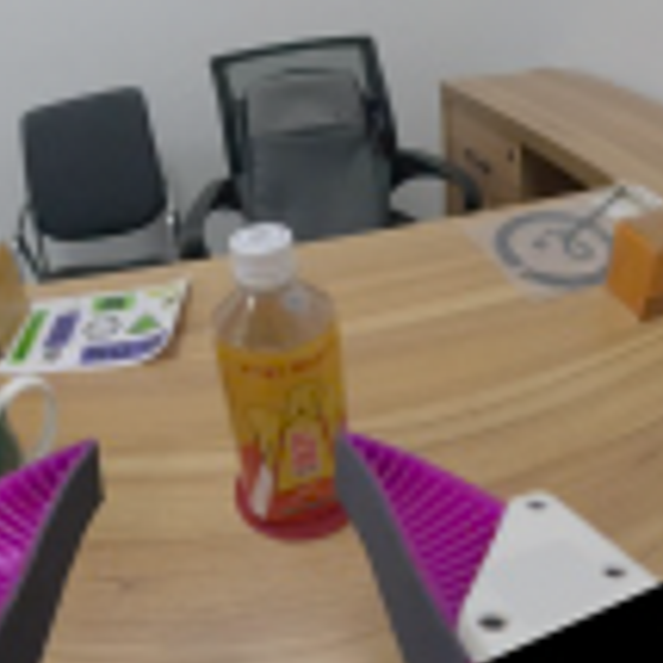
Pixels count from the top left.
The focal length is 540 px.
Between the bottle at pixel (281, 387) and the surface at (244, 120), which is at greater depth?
The surface at (244, 120) is the farther one.

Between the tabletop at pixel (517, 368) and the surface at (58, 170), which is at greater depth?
The surface at (58, 170) is the farther one.

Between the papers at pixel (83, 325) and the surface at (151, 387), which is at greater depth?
The papers at pixel (83, 325) is the farther one.

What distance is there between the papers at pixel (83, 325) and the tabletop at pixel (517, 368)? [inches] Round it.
Estimated: 17 inches.

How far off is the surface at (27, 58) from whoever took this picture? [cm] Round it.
It's roughly 124 centimeters from the lens.

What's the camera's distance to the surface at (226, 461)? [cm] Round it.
Its depth is about 38 centimeters.

